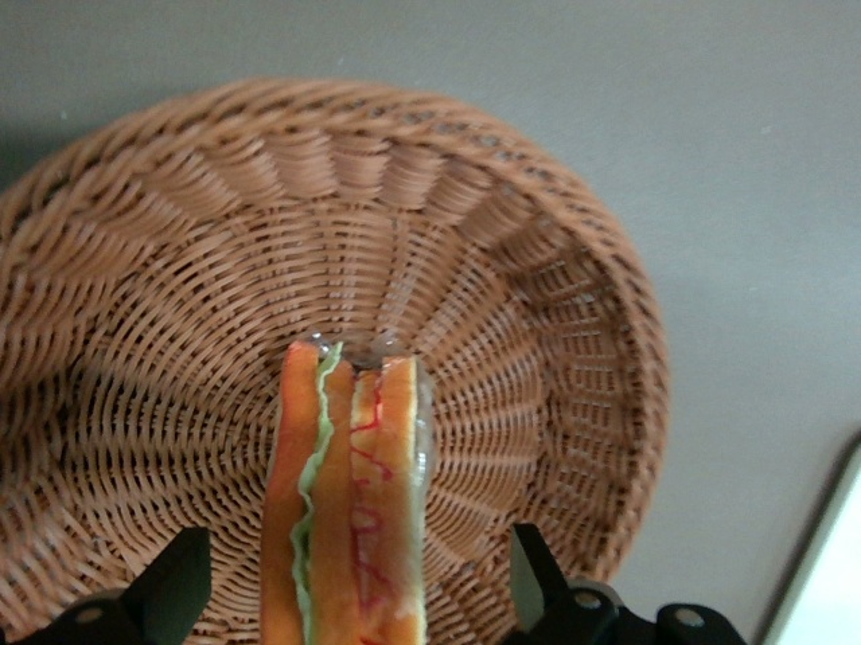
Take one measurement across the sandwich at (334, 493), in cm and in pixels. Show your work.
Physical size ≈ 4.8 cm
Opposite edges: (265, 493), (421, 493)
Size in pixels = 421 − 265 = 156 px
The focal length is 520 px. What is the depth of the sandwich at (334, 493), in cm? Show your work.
Depth = focal length × physical size / size in pixels = 520 × 4.8 / 156 = 16.0 cm
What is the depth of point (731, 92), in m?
0.266
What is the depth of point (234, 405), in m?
0.222
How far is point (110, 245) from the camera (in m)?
0.178
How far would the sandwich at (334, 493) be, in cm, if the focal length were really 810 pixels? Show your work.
Depth = focal length × physical size / size in pixels = 810 × 4.8 / 156 = 24.9 cm
